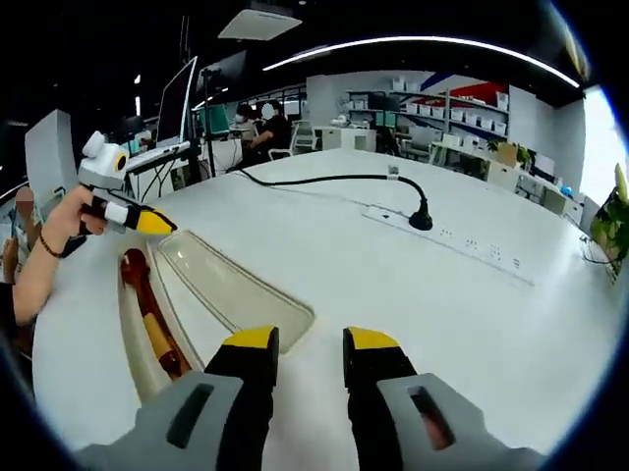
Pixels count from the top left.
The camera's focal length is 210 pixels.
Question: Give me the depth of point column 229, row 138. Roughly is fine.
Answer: 171 cm.

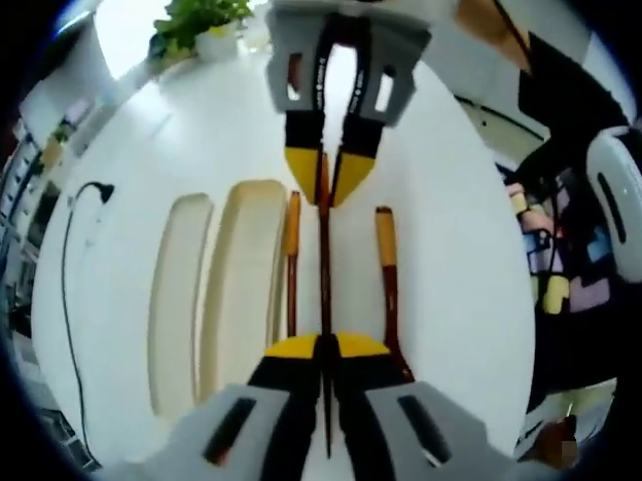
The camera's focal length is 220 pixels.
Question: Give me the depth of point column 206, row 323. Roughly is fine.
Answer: 14 cm.

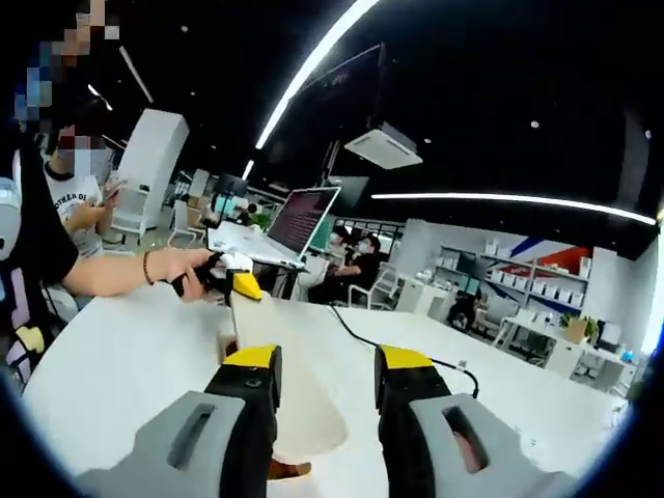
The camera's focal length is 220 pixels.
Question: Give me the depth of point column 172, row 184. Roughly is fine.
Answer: 387 cm.

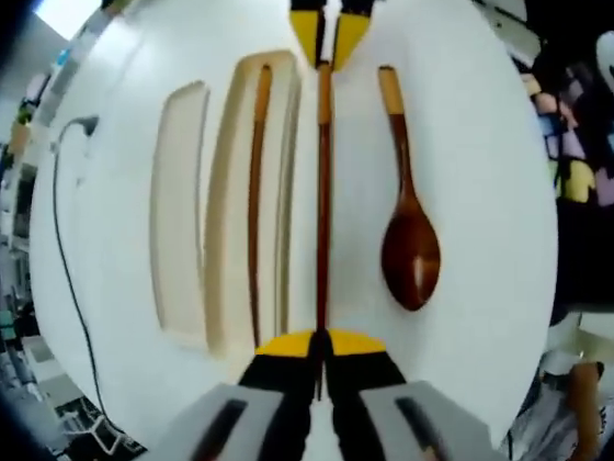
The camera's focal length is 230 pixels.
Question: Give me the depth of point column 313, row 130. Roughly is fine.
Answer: 15 cm.

